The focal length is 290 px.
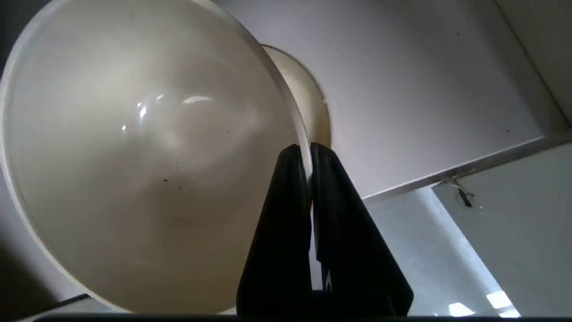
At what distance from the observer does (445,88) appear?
222mm

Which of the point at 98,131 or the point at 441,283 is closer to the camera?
the point at 98,131

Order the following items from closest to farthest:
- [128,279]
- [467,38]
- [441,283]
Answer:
[128,279], [467,38], [441,283]

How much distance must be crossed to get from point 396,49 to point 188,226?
0.208 metres

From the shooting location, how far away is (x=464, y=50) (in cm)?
22.2

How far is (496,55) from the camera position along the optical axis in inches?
8.71

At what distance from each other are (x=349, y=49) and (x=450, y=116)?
9.7 cm

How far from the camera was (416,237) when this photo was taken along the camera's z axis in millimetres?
587

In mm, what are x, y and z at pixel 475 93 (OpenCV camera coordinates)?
(146, -50, 222)

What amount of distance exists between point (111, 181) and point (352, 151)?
0.566ft

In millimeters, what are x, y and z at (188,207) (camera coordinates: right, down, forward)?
(-63, 32, 189)

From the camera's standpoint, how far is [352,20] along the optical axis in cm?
25.2

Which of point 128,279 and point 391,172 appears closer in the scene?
point 128,279

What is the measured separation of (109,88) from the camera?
0.172m

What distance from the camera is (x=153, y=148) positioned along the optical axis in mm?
191

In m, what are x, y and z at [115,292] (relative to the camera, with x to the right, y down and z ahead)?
(-0.088, 0.070, 0.150)

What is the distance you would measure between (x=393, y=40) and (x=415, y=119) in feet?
0.226

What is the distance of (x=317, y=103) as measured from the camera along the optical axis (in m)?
0.247

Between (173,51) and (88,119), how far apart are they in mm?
68

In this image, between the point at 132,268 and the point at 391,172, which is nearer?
the point at 132,268

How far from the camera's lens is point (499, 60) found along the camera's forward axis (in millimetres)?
223

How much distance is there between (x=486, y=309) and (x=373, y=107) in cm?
55.9

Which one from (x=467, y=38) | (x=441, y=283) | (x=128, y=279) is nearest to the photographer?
(x=128, y=279)
